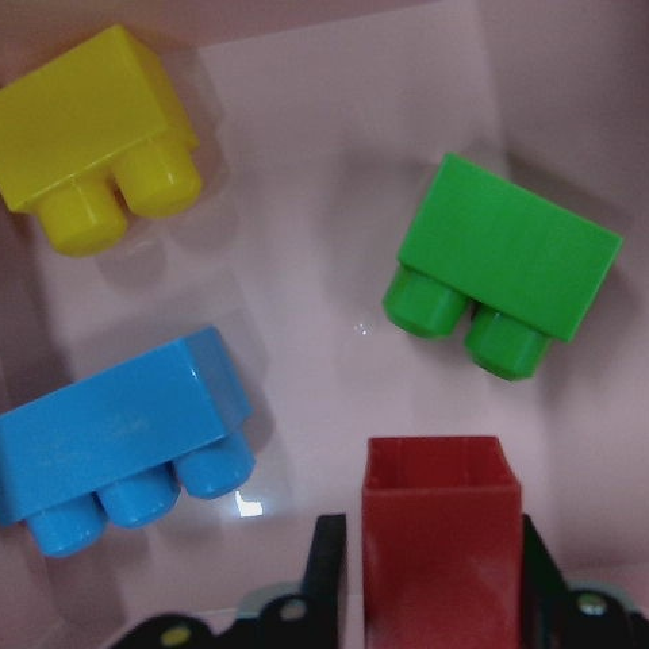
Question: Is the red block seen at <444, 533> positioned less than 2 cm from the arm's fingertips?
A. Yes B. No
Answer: B

